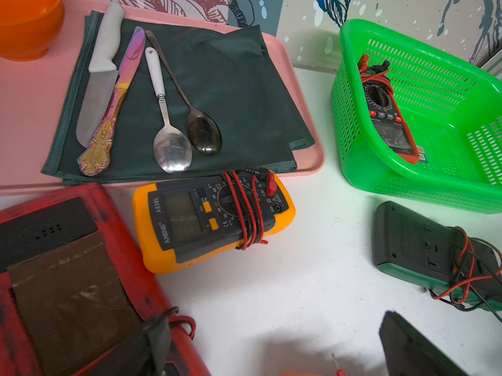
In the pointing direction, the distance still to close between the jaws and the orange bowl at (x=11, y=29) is 18.3 cm.
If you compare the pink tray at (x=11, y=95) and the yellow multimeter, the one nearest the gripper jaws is the yellow multimeter.
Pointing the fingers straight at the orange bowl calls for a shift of 24.1 cm left and 12.3 cm up.
